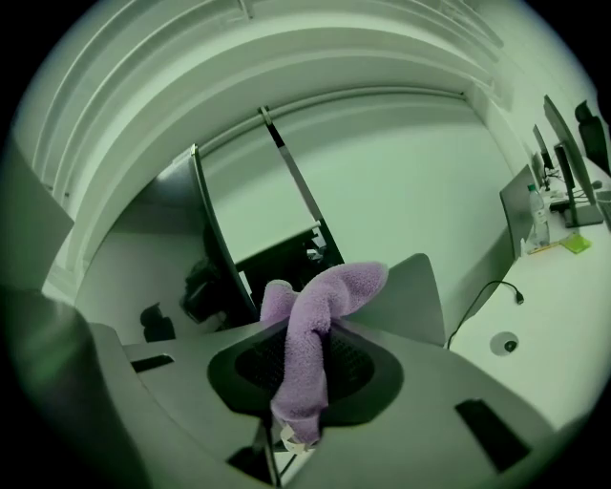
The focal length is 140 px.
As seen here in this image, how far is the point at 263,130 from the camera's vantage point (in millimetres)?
575

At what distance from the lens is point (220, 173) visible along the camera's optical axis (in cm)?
56.7

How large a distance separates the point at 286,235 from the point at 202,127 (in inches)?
25.84

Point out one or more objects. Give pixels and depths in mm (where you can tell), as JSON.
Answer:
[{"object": "cloth", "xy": [321, 297], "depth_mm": 99}, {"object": "small white tag", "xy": [289, 435]}]

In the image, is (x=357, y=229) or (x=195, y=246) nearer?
(x=195, y=246)

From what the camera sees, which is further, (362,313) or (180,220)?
(362,313)

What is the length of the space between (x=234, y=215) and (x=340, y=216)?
1.389ft

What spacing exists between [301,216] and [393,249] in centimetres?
38.0

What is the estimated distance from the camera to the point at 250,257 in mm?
536

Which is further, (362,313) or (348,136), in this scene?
(348,136)

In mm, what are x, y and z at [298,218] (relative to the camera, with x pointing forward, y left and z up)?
(538, 37, 105)

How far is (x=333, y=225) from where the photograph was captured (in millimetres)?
530

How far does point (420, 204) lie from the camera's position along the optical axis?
51.4 centimetres

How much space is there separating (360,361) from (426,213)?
682 mm

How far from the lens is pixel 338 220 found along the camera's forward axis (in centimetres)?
53.0

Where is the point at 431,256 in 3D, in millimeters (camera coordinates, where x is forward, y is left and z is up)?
(504, -518, -44)

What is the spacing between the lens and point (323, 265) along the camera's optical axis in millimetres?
527

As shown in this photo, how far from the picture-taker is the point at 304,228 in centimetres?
53.3
